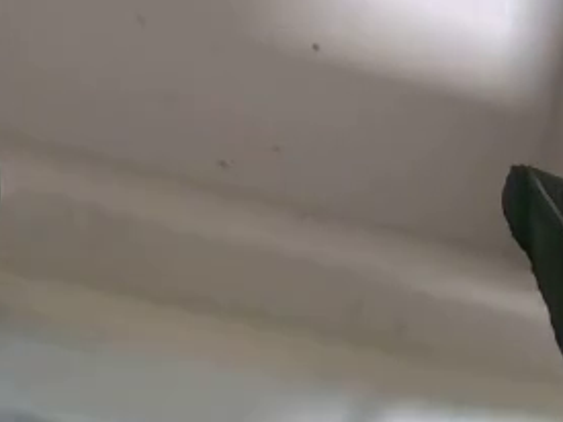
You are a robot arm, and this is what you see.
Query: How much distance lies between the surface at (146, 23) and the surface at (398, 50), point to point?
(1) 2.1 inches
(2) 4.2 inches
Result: 2
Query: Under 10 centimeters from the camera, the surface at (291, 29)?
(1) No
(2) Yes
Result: 1
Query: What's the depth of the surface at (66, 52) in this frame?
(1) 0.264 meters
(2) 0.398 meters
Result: 1
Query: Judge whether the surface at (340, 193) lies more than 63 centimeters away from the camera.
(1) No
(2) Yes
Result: 1
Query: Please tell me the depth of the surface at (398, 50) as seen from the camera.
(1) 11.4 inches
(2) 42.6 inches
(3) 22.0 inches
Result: 1
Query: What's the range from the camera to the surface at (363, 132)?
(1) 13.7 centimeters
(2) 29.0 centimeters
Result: 2
